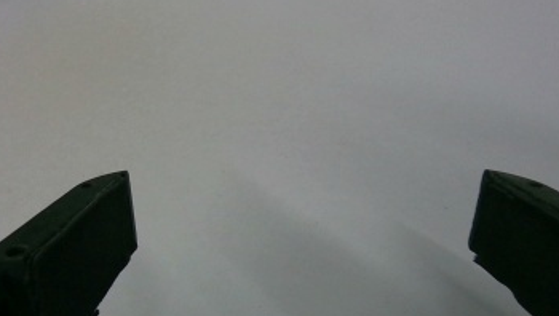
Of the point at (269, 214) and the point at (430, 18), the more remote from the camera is the point at (430, 18).
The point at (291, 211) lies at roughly 0.152 metres from the camera.
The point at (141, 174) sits 0.172 metres from the camera.
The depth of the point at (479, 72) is 0.185 metres.
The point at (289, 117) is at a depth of 0.180 metres.
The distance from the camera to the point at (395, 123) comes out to 0.172 metres.
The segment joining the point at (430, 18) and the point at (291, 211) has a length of 0.152 metres.
